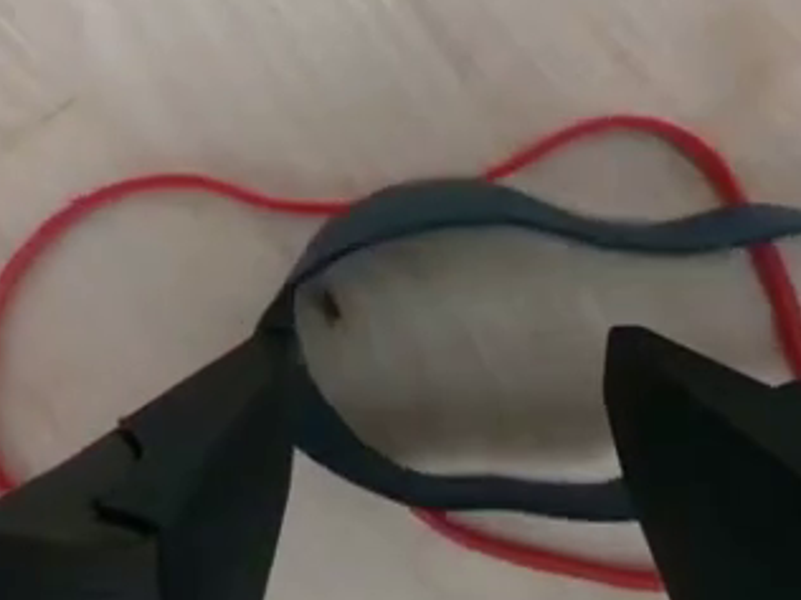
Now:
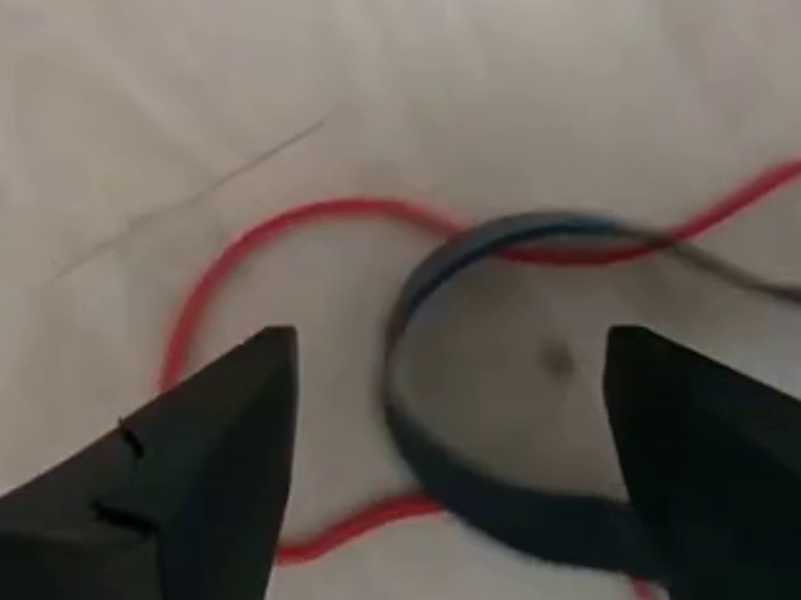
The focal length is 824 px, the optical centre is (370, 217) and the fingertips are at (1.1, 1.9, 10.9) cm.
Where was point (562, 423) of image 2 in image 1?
[342, 361]
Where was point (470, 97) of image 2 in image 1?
[219, 68]
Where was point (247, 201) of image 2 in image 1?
[7, 185]
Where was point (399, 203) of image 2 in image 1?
[199, 179]
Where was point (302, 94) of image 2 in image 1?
[50, 76]
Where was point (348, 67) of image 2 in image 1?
[91, 45]
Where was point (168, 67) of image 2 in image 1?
out of view
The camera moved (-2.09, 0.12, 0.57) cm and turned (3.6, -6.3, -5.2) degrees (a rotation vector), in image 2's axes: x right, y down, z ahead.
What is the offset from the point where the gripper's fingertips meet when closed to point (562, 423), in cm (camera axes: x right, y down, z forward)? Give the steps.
Match in image 1: (342, 361)
Lens distortion: small
Corrected for the turn = (342, 361) rotated by (-3.6, 6.3, 5.2) degrees = (417, 416)
Disparity in x = 417 - 562 = -145 px
Pixels from centre = 417 - 370 = 47 px
Depth = (focal length * move right - pixels from centre * move ahead) / disparity = (824 * (-2.09) - 47 * 0.57) / (-145) = (-1722.16 - 26.79) / (-145) = -1748.95 / (-145) = 12.1 cm
Right of the camera = (x - centre x) * depth / focal length = (562 - 370) * 12.1 / 824 = 2.8 cm
Down from the camera = (y - centre y) * depth / focal length = (423 - 217) * 12.1 / 824 = 3.0 cm
Offset = (right, down, depth) - fingertips = (2.8, 3.0, 12.1) - (1.1, 1.9, 10.9) = (1.7, 1.1, 1.2) cm
Between the fingers? maybe
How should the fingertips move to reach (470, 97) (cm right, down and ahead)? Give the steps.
Match in image 1: (219, 68)
Lens distortion: small
Corrected for the turn = (219, 68) rotated by (-3.6, 6.3, 5.2) degrees = (323, 114)
Disparity in x = 323 - 470 = -147 px
Pixels from centre = 323 - 370 = -47 px
Depth = (focal length * move right - pixels from centre * move ahead) / disparity = (824 * (-2.09) - (-47) * 0.57) / (-147) = (-1722.16 - (-26.79)) / (-147) = -1695.37 / (-147) = 11.5 cm
Right of the camera = (x - centre x) * depth / focal length = (470 - 370) * 11.5 / 824 = 1.4 cm
Down from the camera = (y - centre y) * depth / focal length = (97 - 217) * 11.5 / 824 = -1.7 cm
Offset = (right, down, depth) - fingertips = (1.4, -1.7, 11.5) - (1.1, 1.9, 10.9) = (0.3, -3.6, 0.6) cm
Between the fingers? no
